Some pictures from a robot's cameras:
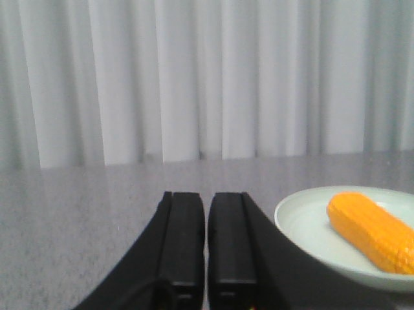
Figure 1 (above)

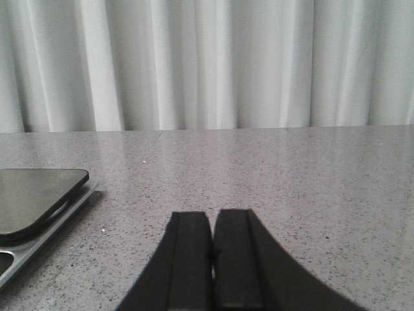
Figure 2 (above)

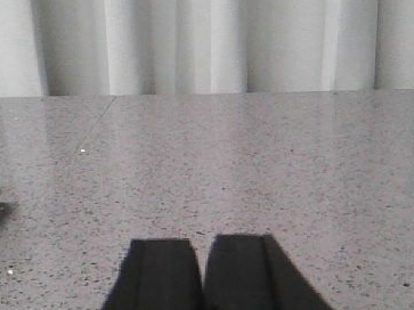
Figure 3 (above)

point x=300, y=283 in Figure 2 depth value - 6.8 centimetres
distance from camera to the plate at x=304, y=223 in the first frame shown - 38.8 centimetres
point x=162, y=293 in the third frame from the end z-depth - 7.0 centimetres
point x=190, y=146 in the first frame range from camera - 74.2 centimetres
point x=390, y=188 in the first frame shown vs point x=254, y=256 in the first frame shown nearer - point x=254, y=256 in the first frame shown
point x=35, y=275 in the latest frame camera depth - 33.1 centimetres
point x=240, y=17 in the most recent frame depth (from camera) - 69.8 centimetres
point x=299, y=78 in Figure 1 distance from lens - 69.8 centimetres
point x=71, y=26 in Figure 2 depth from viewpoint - 71.0 centimetres
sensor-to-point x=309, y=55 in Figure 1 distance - 70.1 centimetres
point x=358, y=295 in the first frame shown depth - 6.1 centimetres
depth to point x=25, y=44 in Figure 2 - 72.5 centimetres
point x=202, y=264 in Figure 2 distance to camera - 7.7 centimetres
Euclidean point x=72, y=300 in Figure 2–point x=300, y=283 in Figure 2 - 23.1 centimetres
